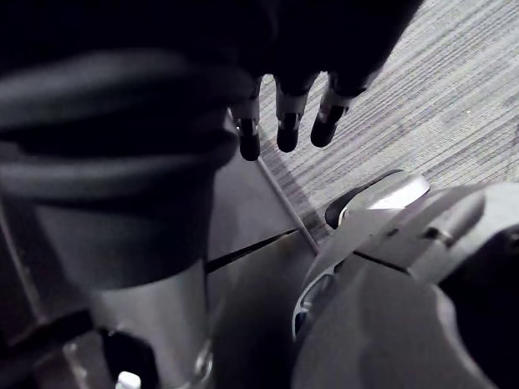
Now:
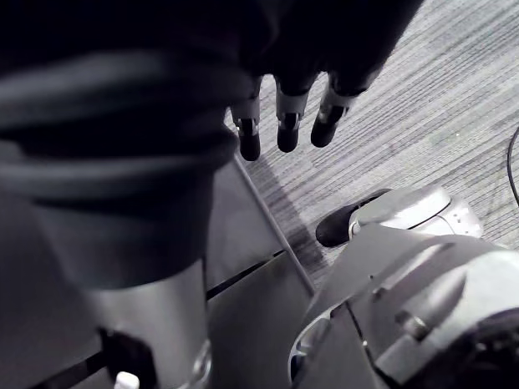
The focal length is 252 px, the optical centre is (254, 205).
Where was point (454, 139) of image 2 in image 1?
[465, 117]
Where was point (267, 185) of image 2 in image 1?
[276, 170]
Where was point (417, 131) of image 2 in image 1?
[427, 110]
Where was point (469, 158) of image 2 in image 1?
[480, 135]
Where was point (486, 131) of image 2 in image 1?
[498, 107]
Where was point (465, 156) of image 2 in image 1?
[476, 133]
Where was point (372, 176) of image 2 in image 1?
[382, 157]
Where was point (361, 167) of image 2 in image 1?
[370, 148]
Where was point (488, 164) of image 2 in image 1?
[500, 141]
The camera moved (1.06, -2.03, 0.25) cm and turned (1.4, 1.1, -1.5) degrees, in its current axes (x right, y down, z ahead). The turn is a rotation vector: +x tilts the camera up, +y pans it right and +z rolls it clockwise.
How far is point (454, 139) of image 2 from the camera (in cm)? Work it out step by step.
Match in image 1: (465, 117)
Lens distortion: small
Corrected for the turn = (465, 117) rotated by (-1.4, -1.1, 1.5) degrees = (457, 131)
Disparity in y = 131 - 139 = -8 px, too small to triangulate
Depth by eye: about 52.0 cm
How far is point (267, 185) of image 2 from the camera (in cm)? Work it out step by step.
Match in image 1: (276, 170)
Lens distortion: small
Corrected for the turn = (276, 170) rotated by (-1.4, -1.1, 1.5) degrees = (272, 177)
Disparity in y = 177 - 185 = -8 px, too small to triangulate
Depth by eye: about 64.5 cm
